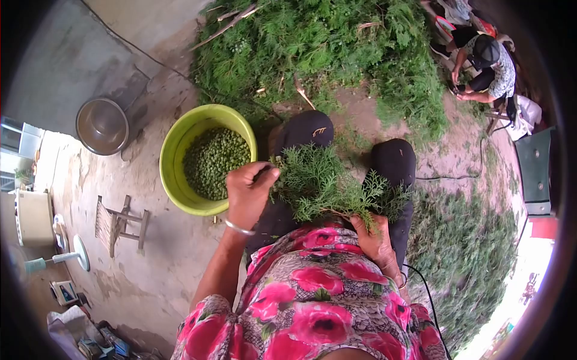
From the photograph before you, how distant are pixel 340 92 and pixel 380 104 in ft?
0.776

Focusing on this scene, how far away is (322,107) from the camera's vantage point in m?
0.851

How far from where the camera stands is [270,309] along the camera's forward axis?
176 millimetres

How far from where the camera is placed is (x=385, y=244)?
0.903 feet

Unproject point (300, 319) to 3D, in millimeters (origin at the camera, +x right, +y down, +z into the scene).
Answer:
(22, 160, 154)

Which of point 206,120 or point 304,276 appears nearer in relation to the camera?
point 304,276

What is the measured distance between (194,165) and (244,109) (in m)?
0.376

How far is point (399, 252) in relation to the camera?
33.9 cm

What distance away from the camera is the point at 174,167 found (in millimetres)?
776

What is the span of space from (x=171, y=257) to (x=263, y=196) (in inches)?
36.88

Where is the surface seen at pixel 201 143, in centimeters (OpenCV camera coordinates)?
(-38.7, -14.3, 83.9)

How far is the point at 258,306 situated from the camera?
19.3 cm

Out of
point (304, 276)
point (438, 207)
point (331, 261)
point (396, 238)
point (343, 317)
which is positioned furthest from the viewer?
point (438, 207)

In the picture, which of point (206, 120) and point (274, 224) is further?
point (206, 120)

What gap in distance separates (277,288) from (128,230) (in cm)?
124.8

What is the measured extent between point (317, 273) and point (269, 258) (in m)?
0.132

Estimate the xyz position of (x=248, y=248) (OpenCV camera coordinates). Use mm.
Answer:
(-76, 179, 407)

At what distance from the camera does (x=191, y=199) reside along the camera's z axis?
29.21 inches

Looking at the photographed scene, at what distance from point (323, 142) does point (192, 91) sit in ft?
3.051

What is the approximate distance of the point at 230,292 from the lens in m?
0.292

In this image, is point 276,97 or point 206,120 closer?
point 206,120

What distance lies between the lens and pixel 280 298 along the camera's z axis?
18.8cm

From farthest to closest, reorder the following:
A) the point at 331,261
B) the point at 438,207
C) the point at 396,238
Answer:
1. the point at 438,207
2. the point at 396,238
3. the point at 331,261
